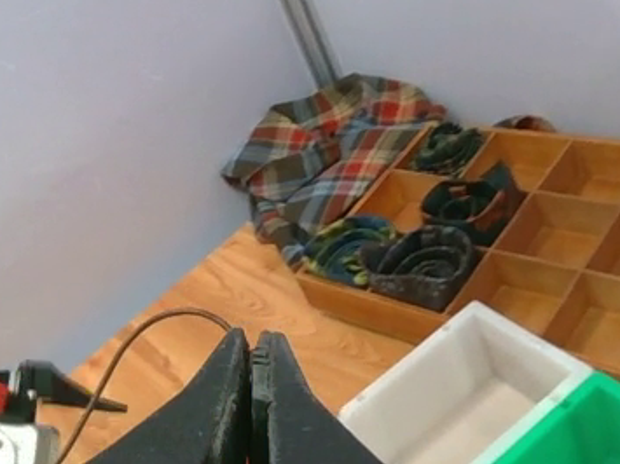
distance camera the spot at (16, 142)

821 mm

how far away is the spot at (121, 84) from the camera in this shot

881 mm

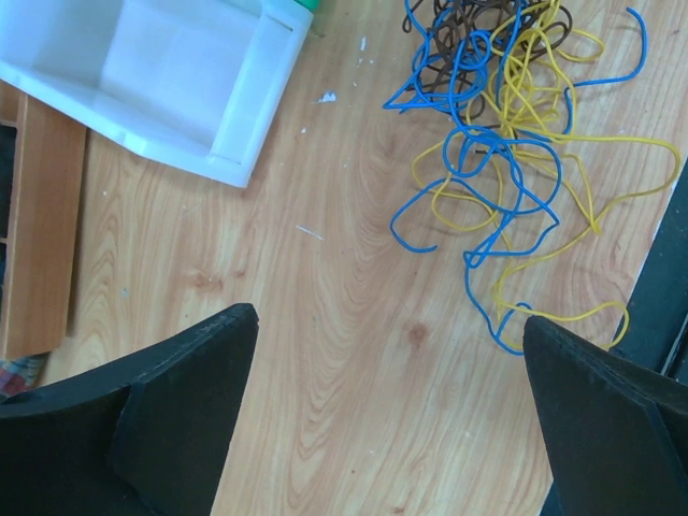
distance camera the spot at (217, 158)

305 mm

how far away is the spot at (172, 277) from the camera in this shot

383 mm

